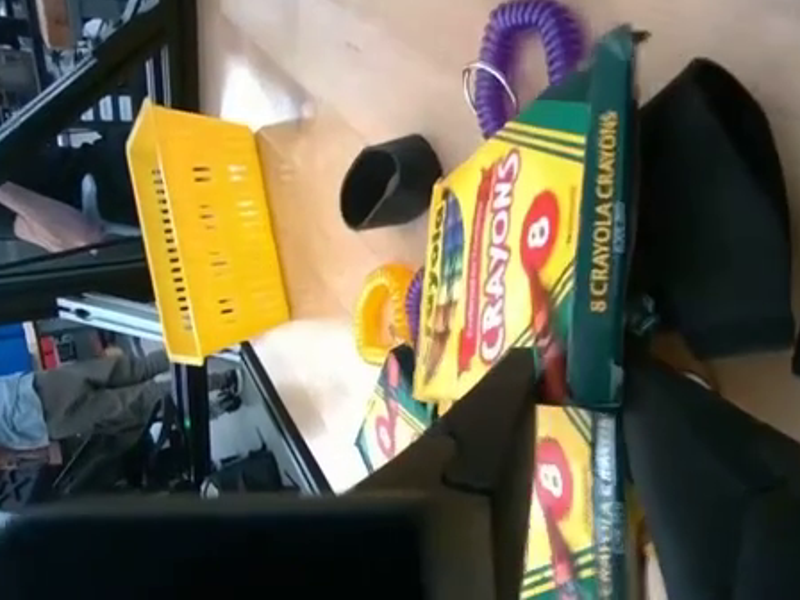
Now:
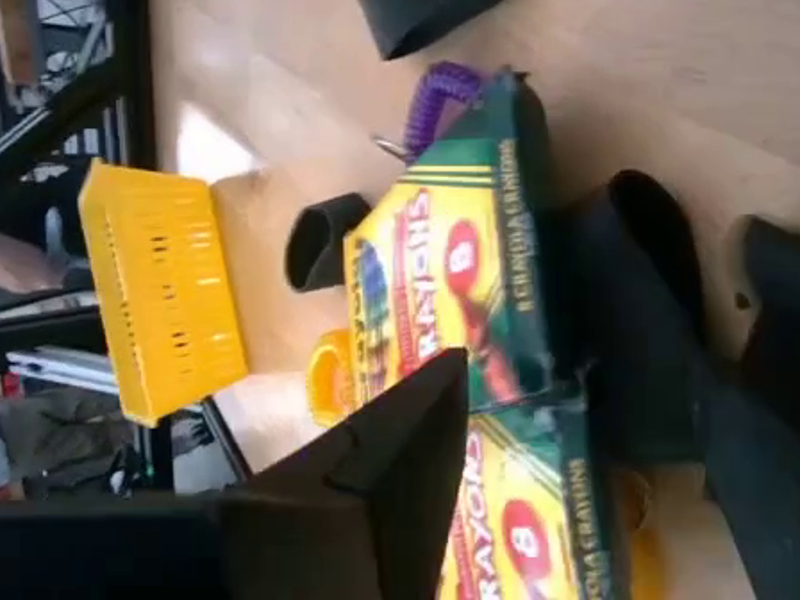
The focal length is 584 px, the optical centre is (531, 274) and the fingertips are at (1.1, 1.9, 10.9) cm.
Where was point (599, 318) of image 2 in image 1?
[678, 217]
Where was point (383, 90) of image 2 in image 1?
[448, 17]
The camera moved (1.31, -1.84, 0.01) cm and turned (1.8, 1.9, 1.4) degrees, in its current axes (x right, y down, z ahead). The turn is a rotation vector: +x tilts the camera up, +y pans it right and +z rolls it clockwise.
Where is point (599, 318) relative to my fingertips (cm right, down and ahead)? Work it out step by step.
Match in image 1: (678, 217)
Lens distortion: small
Corrected for the turn = (678, 217) rotated by (-1.8, -1.9, -1.4) degrees = (656, 233)
Disparity in y = 233 − 318 = -85 px
Pixels from centre = 233 − 274 = -41 px
Depth = (focal length × move down − pixels from centre × move ahead) / disparity = (584 × (-1.84) − (-41) × 0.01) / (-85) = (-1074.56 − (-0.41)) / (-85) = -1074.15 / (-85) = 12.6 cm
Right of the camera = (x − centre x) × depth / focal length = (599 − 531) × 12.6 / 584 = 1.5 cm
Down from the camera = (y − centre y) × depth / focal length = (318 − 274) × 12.6 / 584 = 0.9 cm
Offset = (right, down, depth) − fingertips = (1.5, 0.9, 12.6) − (1.1, 1.9, 10.9) = (0.4, -1.0, 1.7) cm
Would closing now pinch that exact spot? no
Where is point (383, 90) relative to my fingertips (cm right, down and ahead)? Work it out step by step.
Match in image 1: (448, 17)
Lens distortion: small
Corrected for the turn = (448, 17) rotated by (-1.8, -1.9, -1.4) degrees = (423, 40)
Disparity in y = 40 − 90 = -50 px
Pixels from centre = 40 − 274 = -234 px
Depth = (focal length × move down − pixels from centre × move ahead) / disparity = (584 × (-1.84) − (-234) × 0.01) / (-50) = (-1074.56 − (-2.34)) / (-50) = -1072.22 / (-50) = 21.4 cm
Right of the camera = (x − centre x) × depth / focal length = (383 − 531) × 21.4 / 584 = -5.4 cm
Down from the camera = (y − centre y) × depth / focal length = (90 − 274) × 21.4 / 584 = -6.7 cm
Offset = (right, down, depth) − fingertips = (-5.4, -6.7, 21.4) − (1.1, 1.9, 10.9) = (-6.5, -8.6, 10.5) cm
Would closing now pinch that exact spot? no
